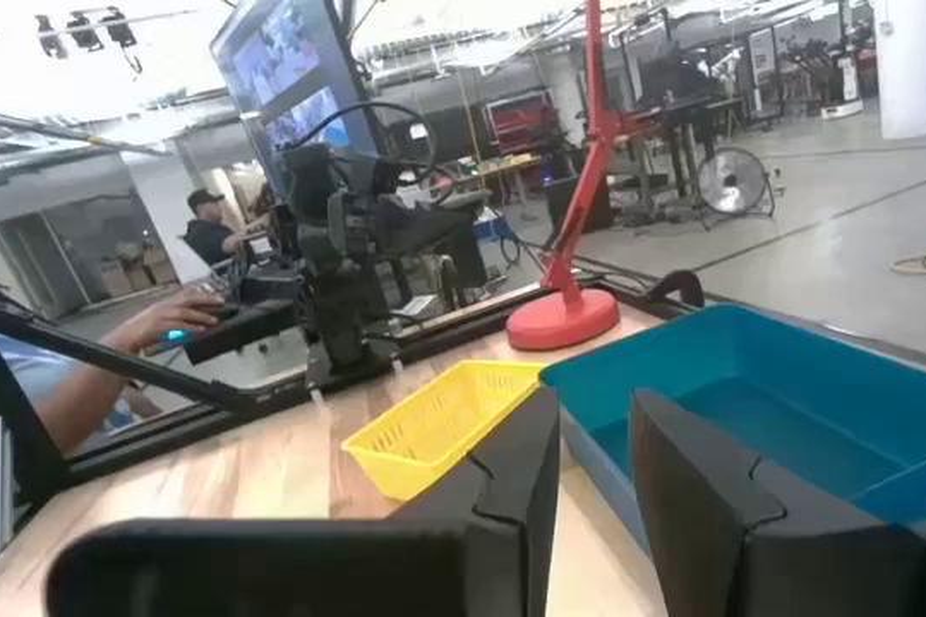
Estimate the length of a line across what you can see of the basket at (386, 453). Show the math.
Physical size ≈ 16.5 cm
Opposite edges: (369, 475), (529, 363)
Apparent size = √((529 - 369)² + (475 - 363)²) = 195 px
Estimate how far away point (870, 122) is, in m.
4.950
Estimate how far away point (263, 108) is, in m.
1.234
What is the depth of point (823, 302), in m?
2.727
